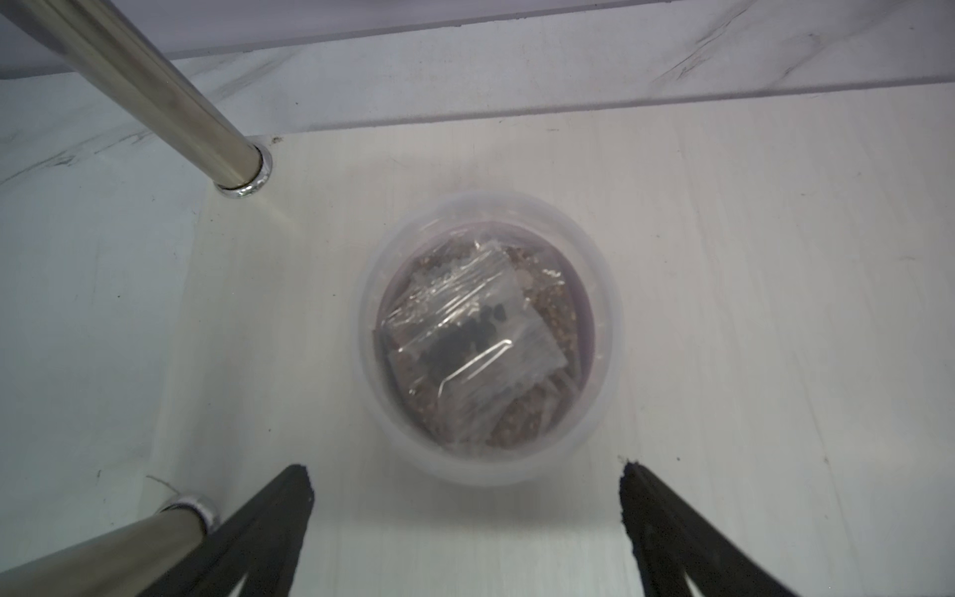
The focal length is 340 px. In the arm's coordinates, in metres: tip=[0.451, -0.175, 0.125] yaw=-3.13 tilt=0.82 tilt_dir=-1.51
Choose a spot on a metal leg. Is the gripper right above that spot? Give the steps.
Metal leg: at (155, 88)
Going straight down, the gripper lands at: (475, 468)
Offset right in the image ≈ -0.113 m
Offset up in the image ≈ 0.122 m
Image right, in the arm's axes = (cos(yaw), sin(yaw)) = (cos(-3.13), sin(-3.13)) = (-1.000, -0.012)
Image up, in the arm's axes = (-sin(yaw), cos(yaw)) = (0.012, -1.000)
Move = offset right × image right + offset up × image up = -0.113 × (-1.000, -0.012) + 0.122 × (0.012, -1.000) = (0.114, -0.121) m
Target = tip + move = (0.451, -0.175) + (0.114, -0.121) = (0.565, -0.296) m
Distance to move = √(0.114² + (-0.121)²) = 0.166 m
Lined up (within 0.02 m)? 0.166 ≥ 0.02, so no
